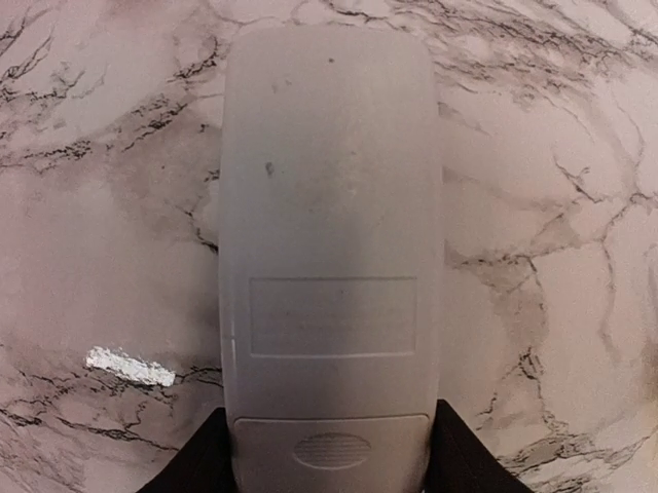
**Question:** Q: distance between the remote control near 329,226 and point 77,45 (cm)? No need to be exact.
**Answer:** 12 centimeters

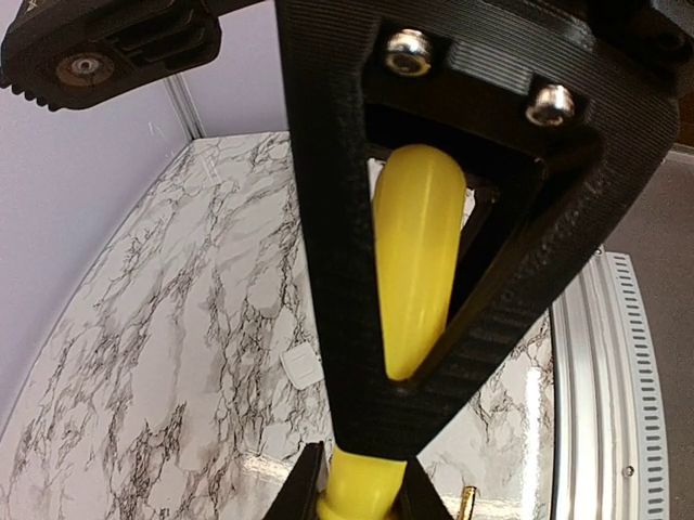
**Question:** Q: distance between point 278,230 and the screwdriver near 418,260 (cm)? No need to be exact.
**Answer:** 48 centimeters

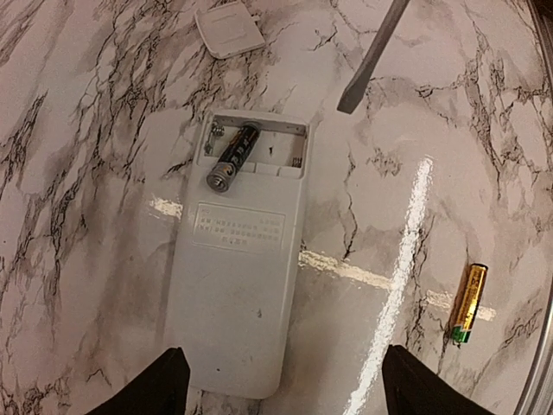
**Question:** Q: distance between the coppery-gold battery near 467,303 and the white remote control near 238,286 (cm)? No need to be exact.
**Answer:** 12 centimeters

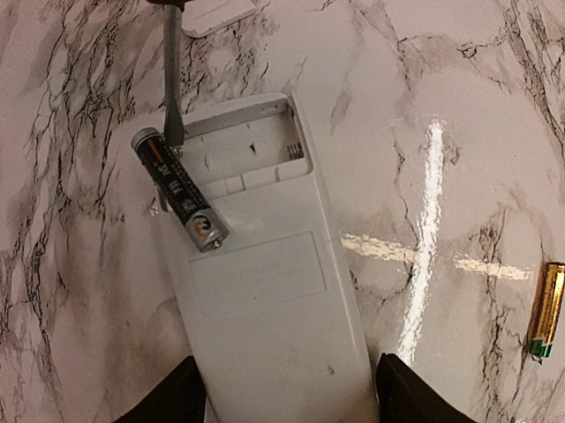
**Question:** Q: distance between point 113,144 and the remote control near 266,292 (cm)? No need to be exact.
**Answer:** 9 centimeters

